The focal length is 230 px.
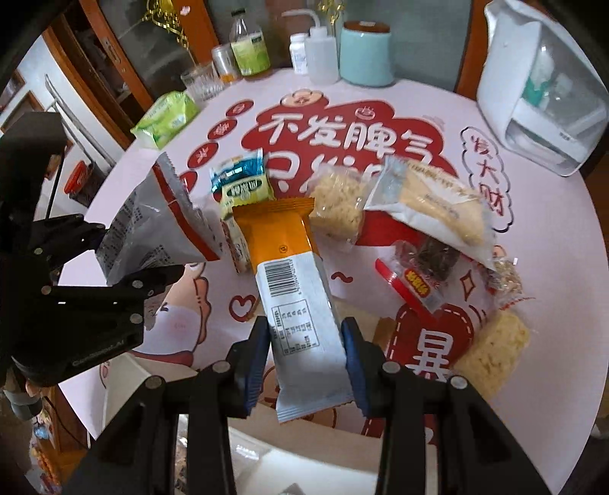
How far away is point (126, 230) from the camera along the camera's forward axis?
0.129m

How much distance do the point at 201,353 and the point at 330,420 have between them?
0.145m

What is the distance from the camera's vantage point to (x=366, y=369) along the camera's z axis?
0.078m

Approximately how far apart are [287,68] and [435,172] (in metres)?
0.454

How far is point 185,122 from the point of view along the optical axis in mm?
367

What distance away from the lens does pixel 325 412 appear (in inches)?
7.07

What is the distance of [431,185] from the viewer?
0.672ft

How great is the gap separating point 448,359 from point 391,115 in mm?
354

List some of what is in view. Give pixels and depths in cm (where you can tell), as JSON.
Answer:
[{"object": "white appliance", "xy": [544, 87]}, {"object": "dark bar", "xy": [431, 262], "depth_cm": 19.8}, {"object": "pill bottle", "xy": [298, 51]}, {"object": "squeeze bottle", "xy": [321, 53]}, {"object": "blue-yellow packet", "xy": [243, 183], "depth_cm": 26.1}, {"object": "glass", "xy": [201, 83]}]

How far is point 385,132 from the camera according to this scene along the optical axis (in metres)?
0.291

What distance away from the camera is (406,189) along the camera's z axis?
0.203m

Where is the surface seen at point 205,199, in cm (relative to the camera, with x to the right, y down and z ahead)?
(-13.4, -8.5, 28.5)

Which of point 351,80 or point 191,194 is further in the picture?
point 351,80

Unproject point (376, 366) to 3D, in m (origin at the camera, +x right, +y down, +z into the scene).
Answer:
(0.027, 0.040, 0.079)

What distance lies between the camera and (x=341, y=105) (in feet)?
1.071

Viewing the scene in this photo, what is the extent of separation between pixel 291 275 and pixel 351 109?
334 mm

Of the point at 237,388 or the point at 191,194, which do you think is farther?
the point at 191,194

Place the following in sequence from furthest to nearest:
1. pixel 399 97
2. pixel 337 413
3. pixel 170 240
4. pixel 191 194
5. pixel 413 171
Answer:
pixel 399 97 > pixel 191 194 > pixel 413 171 > pixel 337 413 > pixel 170 240
